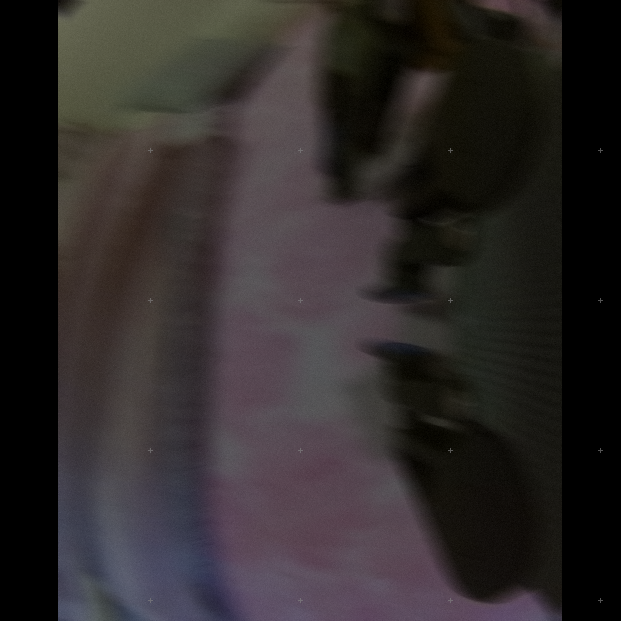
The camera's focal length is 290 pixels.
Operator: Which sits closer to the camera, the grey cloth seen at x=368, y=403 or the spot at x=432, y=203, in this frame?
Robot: The spot at x=432, y=203
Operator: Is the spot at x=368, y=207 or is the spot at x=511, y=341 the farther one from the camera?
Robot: The spot at x=368, y=207
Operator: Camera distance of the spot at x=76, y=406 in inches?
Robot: 7.9 inches
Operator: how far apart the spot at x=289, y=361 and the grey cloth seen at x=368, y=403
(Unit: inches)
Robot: 3.1 inches
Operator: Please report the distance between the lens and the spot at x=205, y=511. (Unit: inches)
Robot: 9.5 inches
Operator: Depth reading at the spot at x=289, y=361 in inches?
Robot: 8.9 inches
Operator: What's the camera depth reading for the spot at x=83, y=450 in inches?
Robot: 7.5 inches
